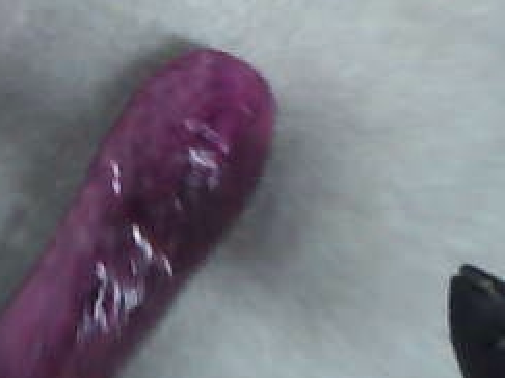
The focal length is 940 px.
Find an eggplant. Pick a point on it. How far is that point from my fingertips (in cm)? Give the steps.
Where the fingertips would meet: at (137, 302), depth ≈ 13.3 cm
Eggplant: at (113, 285), depth ≈ 24.1 cm
Ahead = object depth - fingertip depth = 24.1 - 13.3 = 10.8 cm
Right of the fingertips ≈ -0.6 cm
Down from the fingertips ≈ 1.8 cm
Distance = √(ahead² + right² + down²) = √(10.8² + (-0.6)² + 1.8²) = 11.0 cm
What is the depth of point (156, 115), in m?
0.247
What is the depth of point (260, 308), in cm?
26.7
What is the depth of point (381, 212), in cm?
26.4
